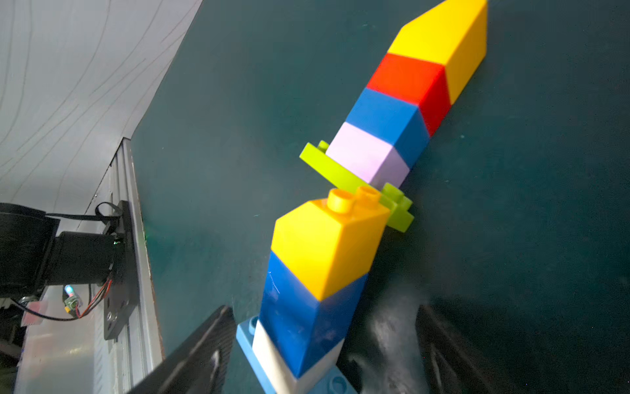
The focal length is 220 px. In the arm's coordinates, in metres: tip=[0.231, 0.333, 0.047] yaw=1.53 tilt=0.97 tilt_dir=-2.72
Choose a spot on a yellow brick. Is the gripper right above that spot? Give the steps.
Yellow brick: pixel (326, 235)
Spot straight below the gripper: (321, 319)
Gap right in the image ≈ 0.018 m
Gap up in the image ≈ 0.029 m
Image right, in the arm's axes = (cos(yaw), sin(yaw)) = (cos(1.53), sin(1.53)) = (0.041, 0.999)
Image up, in the arm's axes = (-sin(yaw), cos(yaw)) = (-0.999, 0.041)
Move = gap right * image right + gap up * image up = 0.018 * (0.041, 0.999) + 0.029 * (-0.999, 0.041) = (-0.028, 0.019) m
New position = tip + move = (0.231, 0.333) + (-0.028, 0.019) = (0.203, 0.352) m
Length of the move = sqrt((-0.028)^2 + 0.019^2) = 0.034 m
Lined up (within 0.02 m)? 0.034 >= 0.02, so no
